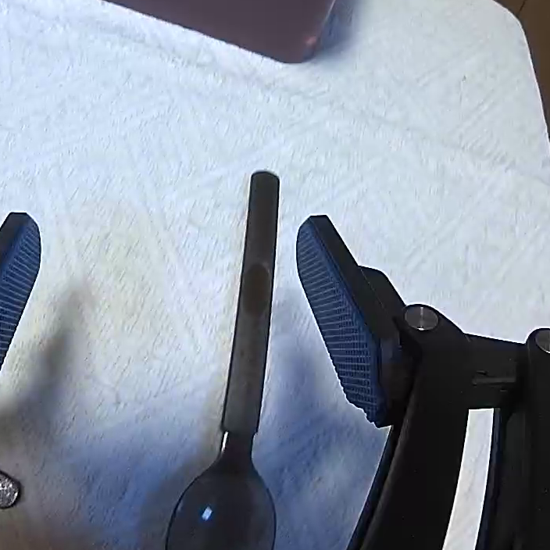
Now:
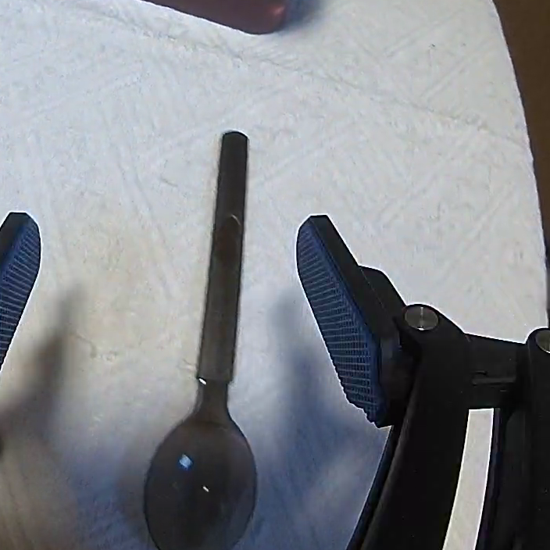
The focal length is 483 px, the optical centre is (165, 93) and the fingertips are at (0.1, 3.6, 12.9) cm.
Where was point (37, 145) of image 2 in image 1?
[59, 181]
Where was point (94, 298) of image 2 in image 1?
[118, 344]
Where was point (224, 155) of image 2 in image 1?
[254, 197]
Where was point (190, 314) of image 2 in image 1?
[216, 363]
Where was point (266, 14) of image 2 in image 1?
[298, 43]
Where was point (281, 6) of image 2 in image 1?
[314, 36]
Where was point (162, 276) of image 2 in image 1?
[188, 324]
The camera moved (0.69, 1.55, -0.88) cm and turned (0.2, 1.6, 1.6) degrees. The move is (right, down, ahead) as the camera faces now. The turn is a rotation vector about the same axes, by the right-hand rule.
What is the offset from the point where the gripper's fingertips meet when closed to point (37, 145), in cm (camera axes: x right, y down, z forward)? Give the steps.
Same point in image 1: (59, 181)
Lens distortion: small
Without the rotation = (59, 181) rotated by (-0.2, -1.6, -1.6) degrees = (47, 186)
Disparity in y = 186 - 145 = 41 px
Pixels from centre = 186 - 93 = 93 px
Depth = (focal length × move down - pixels from centre × move ahead) / disparity = (483 × 1.55 - 93 × (-0.88)) / 41 = (748.65 - (-81.84)) / 41 = 830.49 / 41 = 20.3 cm
Right of the camera ≈ -5.6 cm
Down from the camera ≈ 2.3 cm
From the fingertips = (right, down, depth) - fingertips = (-5.6, 2.3, 20.3) - (0.1, 3.6, 12.9) = (-5.7, -1.3, 7.4) cm
Between the fingers? no
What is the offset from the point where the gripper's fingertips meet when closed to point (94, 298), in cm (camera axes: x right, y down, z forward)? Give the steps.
Same point in image 1: (118, 344)
Lens distortion: too large to triangulate
Depth ≈ 15.5 cm
Right of the camera ≈ -2.5 cm
Down from the camera ≈ 7.1 cm
From the fingertips = (right, down, depth) - fingertips = (-2.5, 7.1, 15.5) - (0.1, 3.6, 12.9) = (-2.6, 3.5, 2.6) cm
Between the fingers? no
